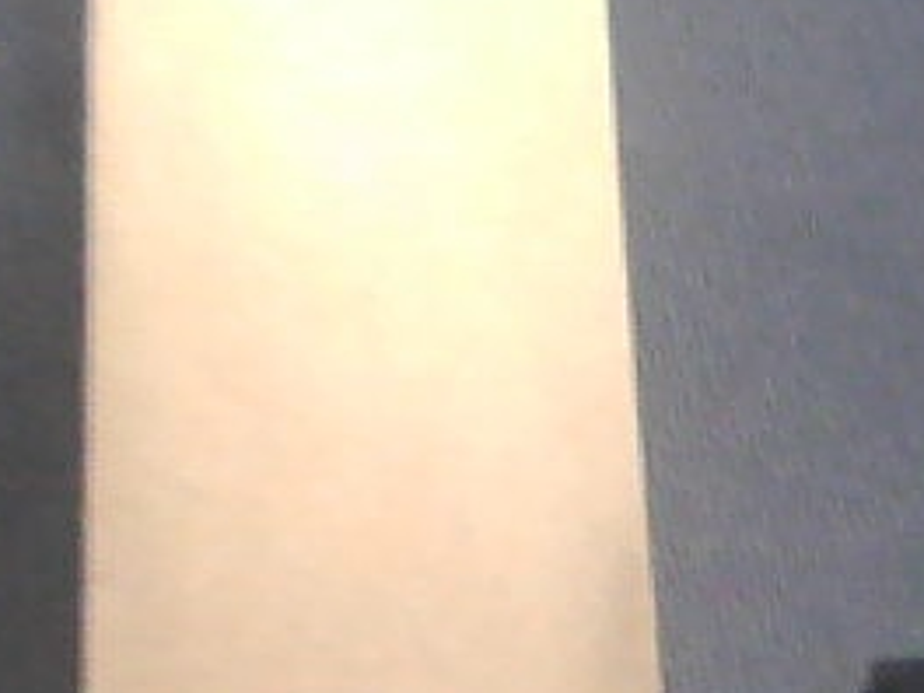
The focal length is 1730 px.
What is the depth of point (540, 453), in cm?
15.2
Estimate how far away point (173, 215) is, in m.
0.165
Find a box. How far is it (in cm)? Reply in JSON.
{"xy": [358, 386], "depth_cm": 15.9}
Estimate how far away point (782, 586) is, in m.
0.303
